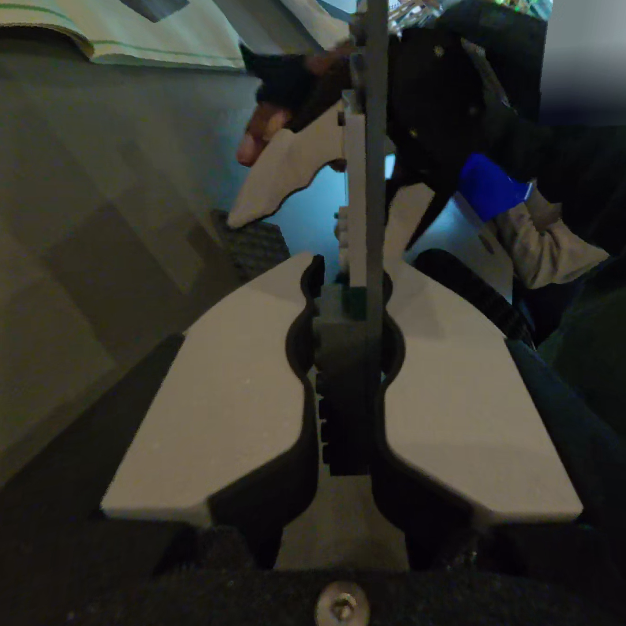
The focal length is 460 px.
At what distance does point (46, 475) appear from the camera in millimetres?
71

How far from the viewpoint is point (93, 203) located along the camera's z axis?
0.208m

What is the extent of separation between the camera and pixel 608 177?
35.1 cm

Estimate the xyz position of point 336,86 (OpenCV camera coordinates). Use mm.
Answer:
(12, -110, 218)

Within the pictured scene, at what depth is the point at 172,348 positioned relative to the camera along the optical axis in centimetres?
9.3

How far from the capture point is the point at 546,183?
393mm

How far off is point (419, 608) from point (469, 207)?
72.4 centimetres

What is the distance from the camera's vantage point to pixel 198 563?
0.213 ft

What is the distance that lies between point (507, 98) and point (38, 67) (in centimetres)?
22.8

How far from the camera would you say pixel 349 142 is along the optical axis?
0.089 m

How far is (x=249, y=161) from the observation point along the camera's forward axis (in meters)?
0.257

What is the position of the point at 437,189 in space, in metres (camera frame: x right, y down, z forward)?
(0.076, -0.075, 0.270)

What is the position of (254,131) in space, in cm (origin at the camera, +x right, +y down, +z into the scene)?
(-3.1, -10.0, 25.4)

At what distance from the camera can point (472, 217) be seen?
27.01 inches
